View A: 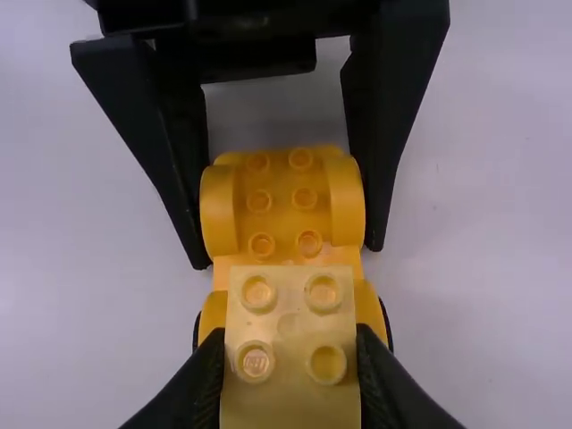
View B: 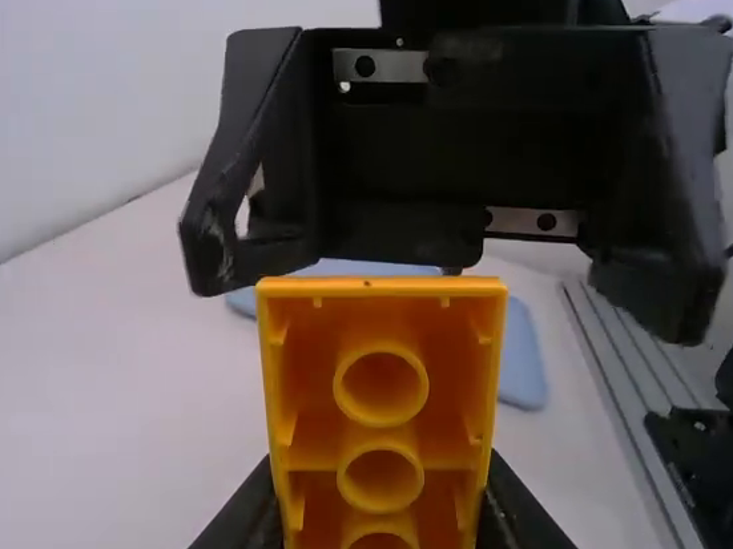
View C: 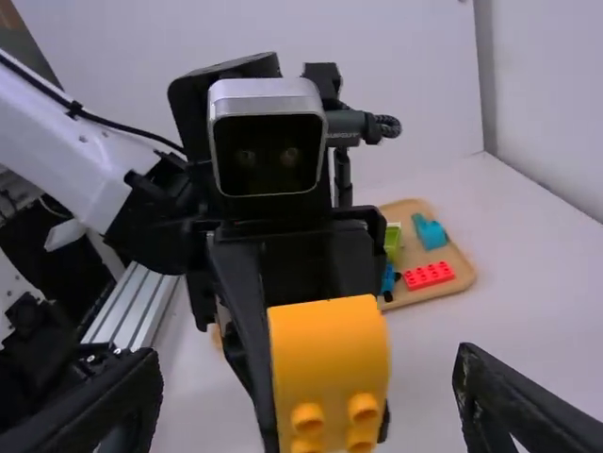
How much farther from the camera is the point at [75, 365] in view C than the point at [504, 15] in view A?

9.4 inches

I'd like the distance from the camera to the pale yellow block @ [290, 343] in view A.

approx. 3.3 inches

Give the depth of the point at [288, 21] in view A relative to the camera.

approx. 3.8 inches

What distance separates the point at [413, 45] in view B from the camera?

approx. 5.8 inches

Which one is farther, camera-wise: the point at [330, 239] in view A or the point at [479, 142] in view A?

the point at [479, 142] in view A

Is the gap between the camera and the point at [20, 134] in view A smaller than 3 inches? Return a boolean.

false

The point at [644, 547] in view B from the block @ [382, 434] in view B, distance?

approx. 18.5 inches

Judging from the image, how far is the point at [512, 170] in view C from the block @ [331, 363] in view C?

approx. 29.3 inches

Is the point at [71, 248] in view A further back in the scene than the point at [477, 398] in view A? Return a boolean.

true

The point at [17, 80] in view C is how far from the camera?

approx. 9.0 inches

